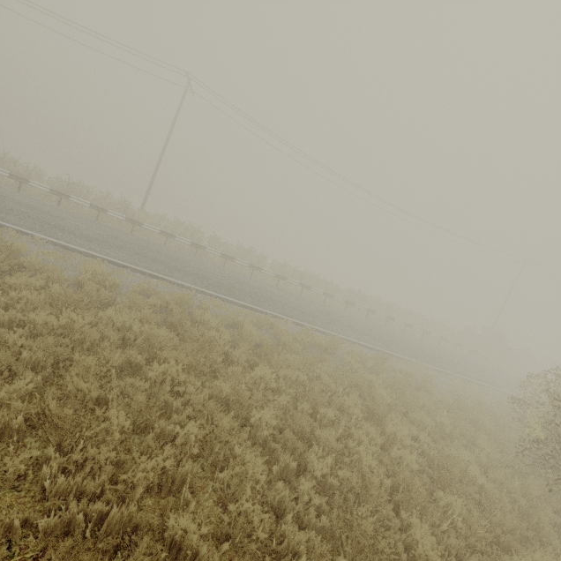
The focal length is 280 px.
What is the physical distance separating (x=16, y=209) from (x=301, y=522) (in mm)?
14836

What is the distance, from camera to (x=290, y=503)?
374 centimetres

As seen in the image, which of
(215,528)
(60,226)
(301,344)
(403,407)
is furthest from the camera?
(60,226)

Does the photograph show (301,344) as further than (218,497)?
Yes

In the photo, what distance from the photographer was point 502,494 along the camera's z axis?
5887 millimetres

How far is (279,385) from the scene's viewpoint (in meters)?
6.75

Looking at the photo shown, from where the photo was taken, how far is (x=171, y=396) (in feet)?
17.5

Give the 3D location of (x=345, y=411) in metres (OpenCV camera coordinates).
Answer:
(1.55, 3.12, 6.72)

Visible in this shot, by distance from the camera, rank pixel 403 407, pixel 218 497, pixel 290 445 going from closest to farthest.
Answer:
pixel 218 497, pixel 290 445, pixel 403 407

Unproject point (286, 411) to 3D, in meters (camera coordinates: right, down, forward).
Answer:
(0.12, 2.66, 5.73)

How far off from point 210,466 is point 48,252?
346 inches

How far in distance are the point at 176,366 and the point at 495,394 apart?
57.1ft

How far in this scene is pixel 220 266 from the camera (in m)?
18.3

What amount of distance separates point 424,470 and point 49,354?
7.68 metres

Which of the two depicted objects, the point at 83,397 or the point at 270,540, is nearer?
the point at 270,540

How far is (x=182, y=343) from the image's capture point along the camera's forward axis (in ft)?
22.3

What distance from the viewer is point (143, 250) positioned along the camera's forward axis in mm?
13524

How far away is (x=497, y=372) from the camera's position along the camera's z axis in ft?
74.3

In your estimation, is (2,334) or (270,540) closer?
(270,540)

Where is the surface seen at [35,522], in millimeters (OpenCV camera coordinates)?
(-2328, 2306, 2692)

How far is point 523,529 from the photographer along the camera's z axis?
4910 mm
